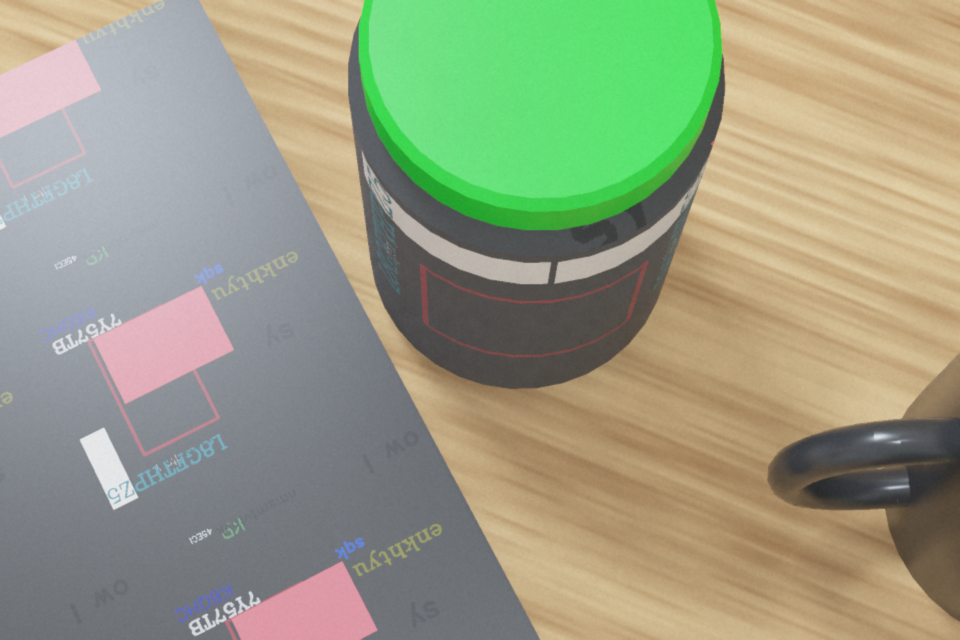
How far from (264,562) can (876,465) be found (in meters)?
0.150

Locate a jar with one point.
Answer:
[529, 171]

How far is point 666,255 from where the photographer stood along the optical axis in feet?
1.410

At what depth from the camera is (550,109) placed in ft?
1.203

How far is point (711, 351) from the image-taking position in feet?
1.619

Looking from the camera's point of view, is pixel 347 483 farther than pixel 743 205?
No

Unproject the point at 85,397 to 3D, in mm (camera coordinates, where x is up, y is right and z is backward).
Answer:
(-19, -97, -476)

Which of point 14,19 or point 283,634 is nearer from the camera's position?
point 283,634

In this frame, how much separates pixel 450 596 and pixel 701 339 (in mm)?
93

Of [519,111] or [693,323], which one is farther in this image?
[693,323]

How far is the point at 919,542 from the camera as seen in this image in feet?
1.507

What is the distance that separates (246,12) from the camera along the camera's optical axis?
0.517 metres

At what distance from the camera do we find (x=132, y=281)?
48.5 centimetres

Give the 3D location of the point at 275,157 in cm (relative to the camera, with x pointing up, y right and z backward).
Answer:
(4.2, -5.2, -49.4)

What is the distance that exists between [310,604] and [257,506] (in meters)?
0.027

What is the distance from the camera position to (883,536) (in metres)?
0.481

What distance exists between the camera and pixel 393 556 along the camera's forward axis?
1.531 feet

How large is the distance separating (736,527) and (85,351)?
0.549 ft
